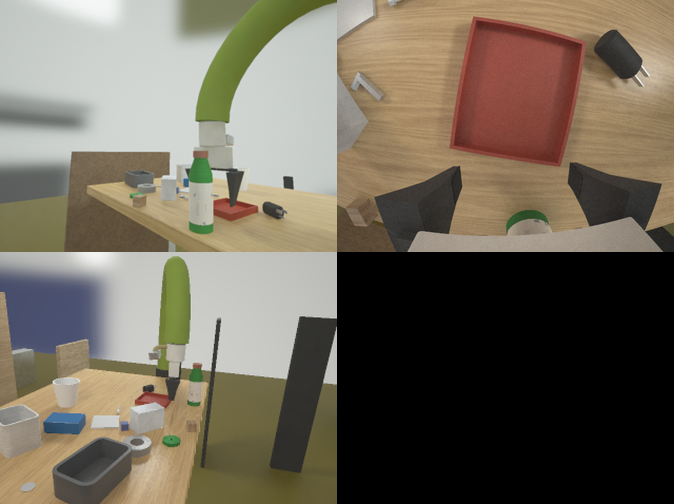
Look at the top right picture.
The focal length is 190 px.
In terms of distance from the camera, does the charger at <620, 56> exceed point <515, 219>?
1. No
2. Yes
1
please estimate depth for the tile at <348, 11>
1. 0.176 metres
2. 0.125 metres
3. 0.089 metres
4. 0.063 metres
2
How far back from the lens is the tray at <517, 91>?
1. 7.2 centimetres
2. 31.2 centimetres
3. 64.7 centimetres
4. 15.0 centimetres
4
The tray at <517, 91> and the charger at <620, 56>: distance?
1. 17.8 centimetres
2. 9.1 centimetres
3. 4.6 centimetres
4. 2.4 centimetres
2
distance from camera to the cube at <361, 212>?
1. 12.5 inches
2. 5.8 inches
2
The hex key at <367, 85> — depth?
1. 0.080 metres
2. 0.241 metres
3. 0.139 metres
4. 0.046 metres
3
